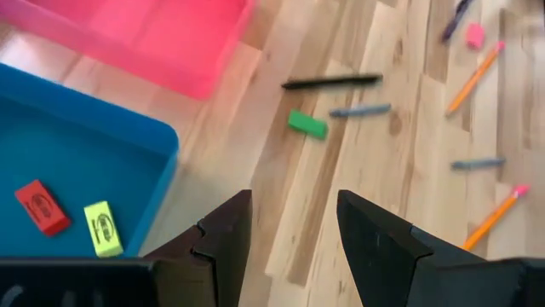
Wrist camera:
Operator: What's the distance between the gripper's fingertips and the red eraser seen at (41, 207), in centimetres? Say it as you would aloud.
Robot: Twenty-six centimetres
Operator: Please find the distance between the yellow-green eraser seen at (103, 229) and the gripper's fingertips. In centimetres, please. Say it as you would aloud.
Robot: Twenty-two centimetres
